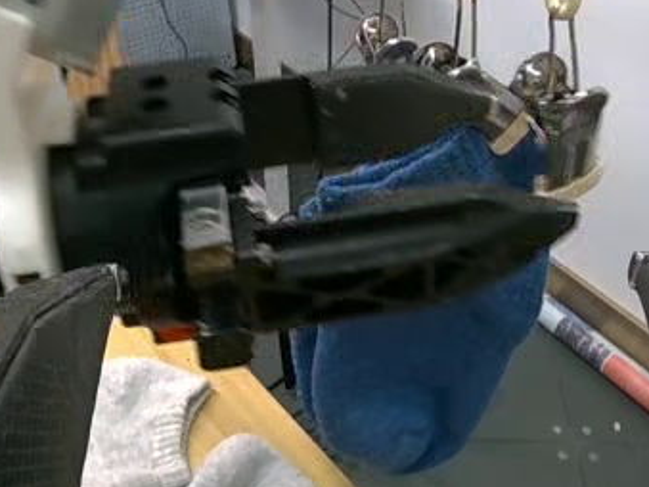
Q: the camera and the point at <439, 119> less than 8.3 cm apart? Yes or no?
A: No
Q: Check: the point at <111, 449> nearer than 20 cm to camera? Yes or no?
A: No
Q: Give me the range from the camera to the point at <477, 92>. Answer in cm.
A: From the viewpoint of this photo, the point at <477, 92> is 19.4 cm away.
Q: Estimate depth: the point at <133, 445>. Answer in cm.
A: The range from the camera to the point at <133, 445> is 37.2 cm.
